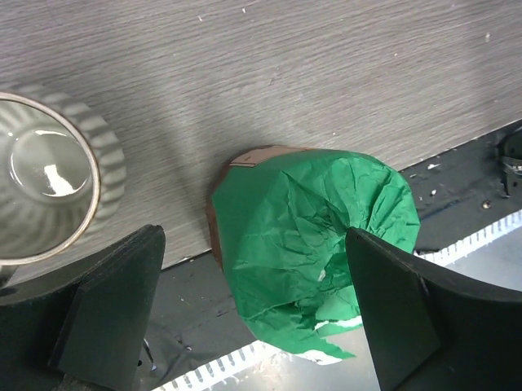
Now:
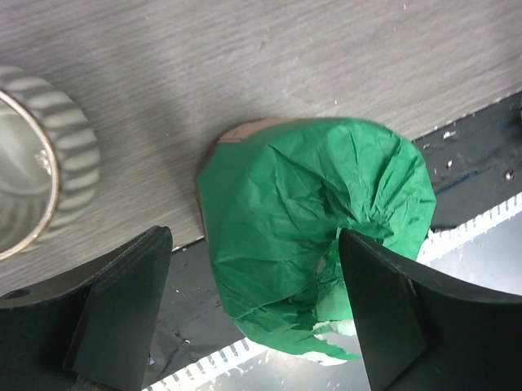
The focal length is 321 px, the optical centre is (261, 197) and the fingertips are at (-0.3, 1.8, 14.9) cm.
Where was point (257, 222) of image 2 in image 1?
[271, 236]
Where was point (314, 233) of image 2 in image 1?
[318, 247]
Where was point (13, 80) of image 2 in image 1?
[67, 105]
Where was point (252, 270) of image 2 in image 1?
[265, 277]
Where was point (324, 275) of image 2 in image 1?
[323, 284]
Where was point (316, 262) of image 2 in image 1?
[318, 272]
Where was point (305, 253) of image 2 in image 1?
[310, 264]
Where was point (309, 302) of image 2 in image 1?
[311, 307]
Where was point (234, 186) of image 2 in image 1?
[252, 204]
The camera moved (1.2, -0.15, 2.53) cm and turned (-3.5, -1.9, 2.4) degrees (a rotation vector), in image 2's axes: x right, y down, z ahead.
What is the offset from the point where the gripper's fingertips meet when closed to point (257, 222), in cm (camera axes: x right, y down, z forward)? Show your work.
Same point in image 1: (271, 236)
Lens distortion: small
With the camera's turn undone = (271, 236) rotated by (3.5, 1.9, -2.4) degrees = (283, 216)
Parallax in x = 283 - 257 = 26 px
Pixels from centre = 283 - 261 = 22 px
Depth = (focal length * move right - pixels from centre * move ahead) / parallax = (321 * 1.2 - 22 * 2.53) / 26 = (385.2 - 55.66) / 26 = 329.54 / 26 = 12.7 cm
Right of the camera = (x - centre x) * depth / focal length = (257 - 261) * 12.7 / 321 = -0.2 cm
Down from the camera = (y - centre y) * depth / focal length = (222 - 197) * 12.7 / 321 = 1.0 cm
Offset = (right, down, depth) - fingertips = (-0.2, 1.0, 12.7) - (-0.3, 1.8, 14.9) = (0.1, -0.8, -2.2) cm
Between the fingers? no
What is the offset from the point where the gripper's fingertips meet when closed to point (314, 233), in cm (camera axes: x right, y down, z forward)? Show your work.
Same point in image 1: (318, 247)
Lens distortion: small
With the camera's turn undone = (318, 247) rotated by (3.5, 1.9, -2.4) degrees = (330, 225)
Parallax in x = 330 - 314 = 16 px
Pixels from centre = 330 - 261 = 69 px
Depth = (focal length * move right - pixels from centre * move ahead) / parallax = (321 * 1.2 - 69 * 2.53) / 16 = (385.2 - 174.57) / 16 = 210.63 / 16 = 13.2 cm
Right of the camera = (x - centre x) * depth / focal length = (314 - 261) * 13.2 / 321 = 2.2 cm
Down from the camera = (y - centre y) * depth / focal length = (233 - 197) * 13.2 / 321 = 1.5 cm
Offset = (right, down, depth) - fingertips = (2.2, 1.5, 13.2) - (-0.3, 1.8, 14.9) = (2.5, -0.3, -1.7) cm
Between the fingers? maybe
